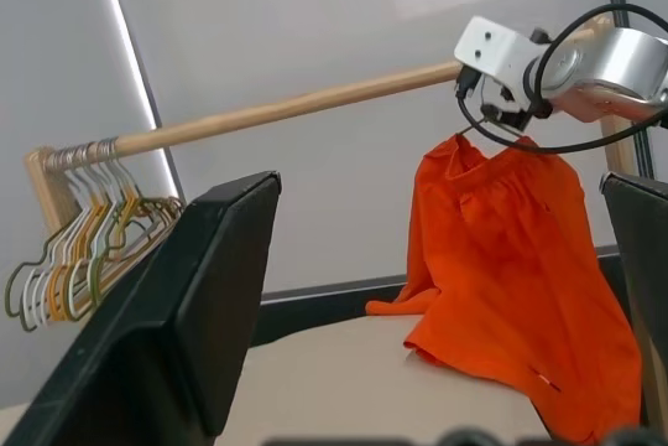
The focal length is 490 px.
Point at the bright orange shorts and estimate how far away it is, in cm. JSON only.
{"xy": [513, 281], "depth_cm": 60.4}
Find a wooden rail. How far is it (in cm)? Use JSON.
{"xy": [308, 102], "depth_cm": 65.0}
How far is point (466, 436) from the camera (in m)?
0.049
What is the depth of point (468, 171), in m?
0.656
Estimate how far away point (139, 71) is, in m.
1.311
